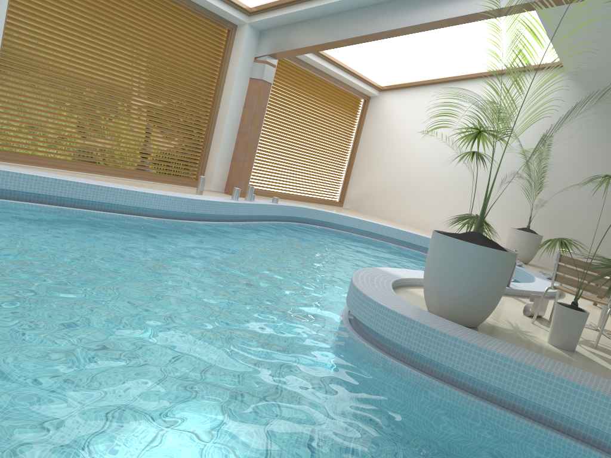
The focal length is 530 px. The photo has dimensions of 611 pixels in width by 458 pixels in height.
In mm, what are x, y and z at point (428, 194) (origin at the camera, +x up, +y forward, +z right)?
(842, 12993, 3025)

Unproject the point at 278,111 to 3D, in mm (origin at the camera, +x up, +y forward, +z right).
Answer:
(2547, 11496, -577)

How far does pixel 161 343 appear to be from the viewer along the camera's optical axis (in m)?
2.99

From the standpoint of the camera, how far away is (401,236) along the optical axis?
1071cm

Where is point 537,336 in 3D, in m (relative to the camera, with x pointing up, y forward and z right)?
(-0.88, 4.34, 1.90)

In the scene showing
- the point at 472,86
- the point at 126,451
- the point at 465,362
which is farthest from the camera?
the point at 472,86

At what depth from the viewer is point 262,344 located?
3.37 m

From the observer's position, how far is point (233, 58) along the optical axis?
9511 millimetres

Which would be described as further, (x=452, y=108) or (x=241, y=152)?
(x=452, y=108)

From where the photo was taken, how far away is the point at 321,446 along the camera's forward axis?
231 centimetres

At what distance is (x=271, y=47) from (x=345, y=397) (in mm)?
7897

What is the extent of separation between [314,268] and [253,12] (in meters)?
5.22

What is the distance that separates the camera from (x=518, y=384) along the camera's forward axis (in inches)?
125

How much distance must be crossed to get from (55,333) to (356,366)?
178 centimetres

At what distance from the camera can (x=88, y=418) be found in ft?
6.85

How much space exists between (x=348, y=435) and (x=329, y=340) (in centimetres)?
130

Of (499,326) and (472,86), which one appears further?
(472,86)

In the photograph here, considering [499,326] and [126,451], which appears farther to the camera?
[499,326]

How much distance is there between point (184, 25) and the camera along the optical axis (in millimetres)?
8838

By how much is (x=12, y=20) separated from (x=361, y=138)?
8998 mm

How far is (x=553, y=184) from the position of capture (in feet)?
37.6

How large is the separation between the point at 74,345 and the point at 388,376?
186cm

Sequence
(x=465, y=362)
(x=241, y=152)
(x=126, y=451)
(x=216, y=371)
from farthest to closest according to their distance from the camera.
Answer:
1. (x=241, y=152)
2. (x=465, y=362)
3. (x=216, y=371)
4. (x=126, y=451)
